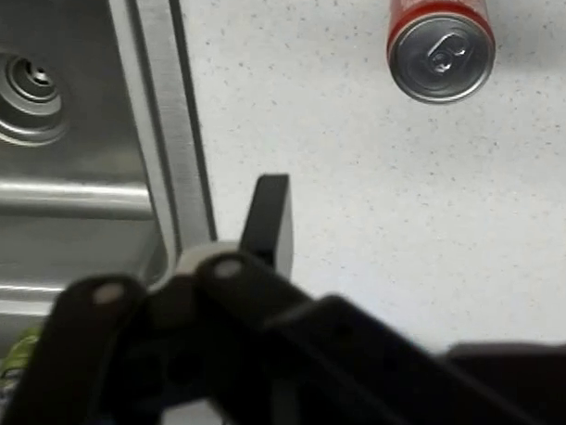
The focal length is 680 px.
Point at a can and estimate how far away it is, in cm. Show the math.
Location: (439, 28)
Edge pixels: (389, 23), (488, 23)
Apparent size = 488 - 389 = 99 px
Actual size ≈ 5.1 cm
Depth = focal length × actual size / apparent size = 680 × 5.1 / 99 = 35.0 cm
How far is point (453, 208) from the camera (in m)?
0.542
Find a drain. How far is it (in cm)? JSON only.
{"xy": [11, 97], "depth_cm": 70.1}
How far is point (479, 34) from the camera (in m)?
0.353
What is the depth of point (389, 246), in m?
0.571
